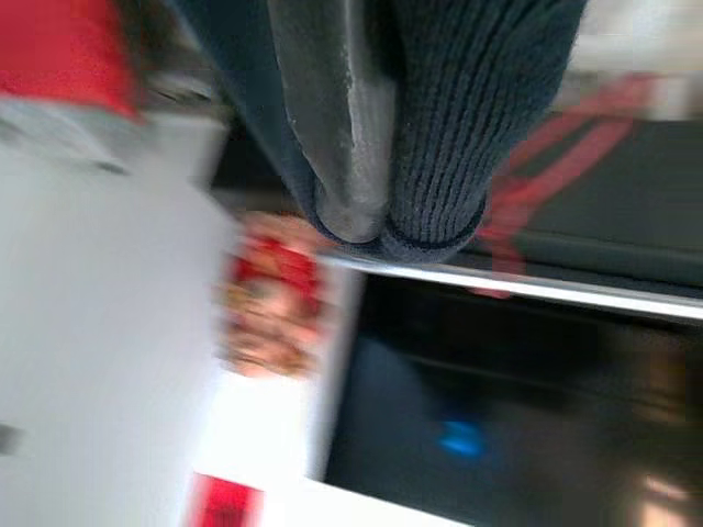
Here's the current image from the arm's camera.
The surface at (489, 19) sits 6.2 cm from the camera.
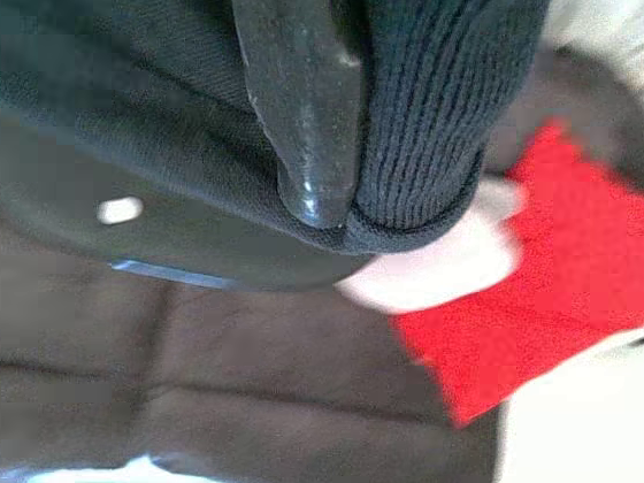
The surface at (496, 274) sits 70.0 cm from the camera.
